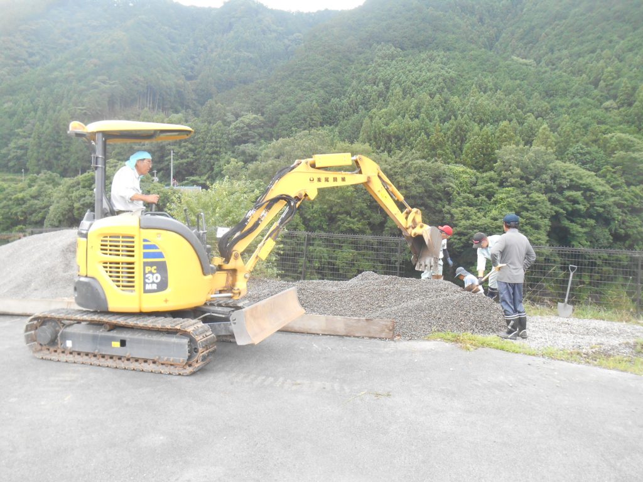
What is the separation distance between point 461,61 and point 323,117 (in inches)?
985

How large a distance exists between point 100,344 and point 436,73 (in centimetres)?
7500

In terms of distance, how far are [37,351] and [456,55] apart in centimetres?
8596

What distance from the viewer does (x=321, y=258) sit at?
576 inches

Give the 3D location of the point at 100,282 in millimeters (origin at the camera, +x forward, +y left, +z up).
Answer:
(4734, 2262, -420)

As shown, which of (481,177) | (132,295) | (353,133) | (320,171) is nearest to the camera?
(132,295)

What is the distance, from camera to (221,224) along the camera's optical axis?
14.2m

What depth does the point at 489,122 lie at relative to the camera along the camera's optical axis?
52.7 m

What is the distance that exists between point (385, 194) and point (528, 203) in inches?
943

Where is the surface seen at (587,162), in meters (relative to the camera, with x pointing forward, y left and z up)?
(35.16, -20.18, 5.93)

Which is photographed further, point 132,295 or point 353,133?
point 353,133

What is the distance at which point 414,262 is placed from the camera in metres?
7.17

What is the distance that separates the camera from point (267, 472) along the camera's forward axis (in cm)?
295

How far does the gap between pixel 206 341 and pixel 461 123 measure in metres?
48.4

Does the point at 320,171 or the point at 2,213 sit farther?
the point at 2,213

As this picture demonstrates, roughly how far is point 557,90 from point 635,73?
855 cm

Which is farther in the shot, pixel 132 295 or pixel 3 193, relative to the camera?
pixel 3 193

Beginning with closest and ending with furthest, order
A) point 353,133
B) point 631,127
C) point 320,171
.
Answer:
point 320,171 < point 631,127 < point 353,133

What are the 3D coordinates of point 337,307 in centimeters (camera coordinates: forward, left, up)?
(744, -26, -107)

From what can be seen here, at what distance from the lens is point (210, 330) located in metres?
4.76

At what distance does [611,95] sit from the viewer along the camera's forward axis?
2040 inches

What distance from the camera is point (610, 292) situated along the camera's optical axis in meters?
10.7

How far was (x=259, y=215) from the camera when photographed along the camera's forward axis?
5.68 meters
